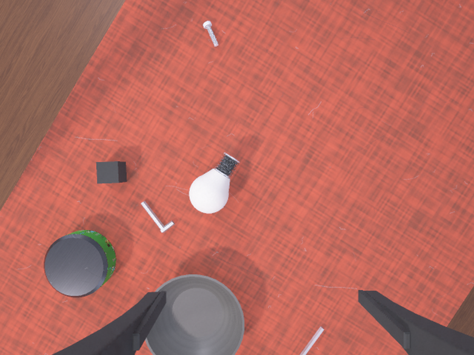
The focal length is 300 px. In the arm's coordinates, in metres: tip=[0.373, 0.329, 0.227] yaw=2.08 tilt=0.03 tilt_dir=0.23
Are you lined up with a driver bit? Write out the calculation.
Driver bit: at (312, 341)
Where the gripper would land: (246, 205)
Error right in the image ≈ 0.092 m
Error up in the image ≈ -0.190 m
Image right, in the arm's axes = (cos(yaw), sin(yaw)) = (cos(2.08), sin(2.08)) = (-0.487, 0.873)
Image up, in the arm's axes = (-sin(yaw), cos(yaw)) = (-0.873, -0.487)
Move = error right × image right + error up × image up = 0.092 × (-0.487, 0.873) + (-0.190) × (-0.873, -0.487) = (0.121, 0.173) m
New position = tip + move = (0.373, 0.329) + (0.121, 0.173) = (0.494, 0.502) m
Distance to move = √(0.121² + 0.173²) = 0.211 m
Lined up (within 0.02 m)? 0.211 ≥ 0.02, so no
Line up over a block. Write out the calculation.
Block: at (111, 172)
Where the gripper would land: (246, 205)
Error right in the image ≈ -0.178 m
Error up in the image ≈ 0.049 m
Image right, in the arm's axes = (cos(yaw), sin(yaw)) = (cos(2.08), sin(2.08)) = (-0.487, 0.873)
Image up, in the arm's axes = (-sin(yaw), cos(yaw)) = (-0.873, -0.487)
Move = error right × image right + error up × image up = -0.178 × (-0.487, 0.873) + 0.049 × (-0.873, -0.487) = (0.044, -0.179) m
New position = tip + move = (0.373, 0.329) + (0.044, -0.179) = (0.417, 0.150) m
Distance to move = √(0.044² + (-0.179)²) = 0.184 m
Lined up already (within 0.02 m)? 0.184 ≥ 0.02, so no
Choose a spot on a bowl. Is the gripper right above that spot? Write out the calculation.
Bowl: at (197, 319)
Where the gripper would land: (246, 205)
Error right in the image ≈ -0.070 m
Error up in the image ≈ -0.159 m
Image right, in the arm's axes = (cos(yaw), sin(yaw)) = (cos(2.08), sin(2.08)) = (-0.487, 0.873)
Image up, in the arm's axes = (-sin(yaw), cos(yaw)) = (-0.873, -0.487)
Move = error right × image right + error up × image up = -0.070 × (-0.487, 0.873) + (-0.159) × (-0.873, -0.487) = (0.173, 0.016) m
New position = tip + move = (0.373, 0.329) + (0.173, 0.016) = (0.546, 0.345) m
Distance to move = √(0.173² + 0.016²) = 0.174 m
Lined up (within 0.02 m)? 0.174 ≥ 0.02, so no
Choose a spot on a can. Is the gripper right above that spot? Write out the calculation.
Can: at (79, 263)
Where the gripper would land: (246, 205)
Error right in the image ≈ -0.218 m
Error up in the image ≈ -0.069 m
Image right, in the arm's axes = (cos(yaw), sin(yaw)) = (cos(2.08), sin(2.08)) = (-0.487, 0.873)
Image up, in the arm's axes = (-sin(yaw), cos(yaw)) = (-0.873, -0.487)
Move = error right × image right + error up × image up = -0.218 × (-0.487, 0.873) + (-0.069) × (-0.873, -0.487) = (0.166, -0.157) m
New position = tip + move = (0.373, 0.329) + (0.166, -0.157) = (0.539, 0.172) m
Distance to move = √(0.166² + (-0.157)²) = 0.228 m
Lined up (within 0.02 m)? 0.228 ≥ 0.02, so no
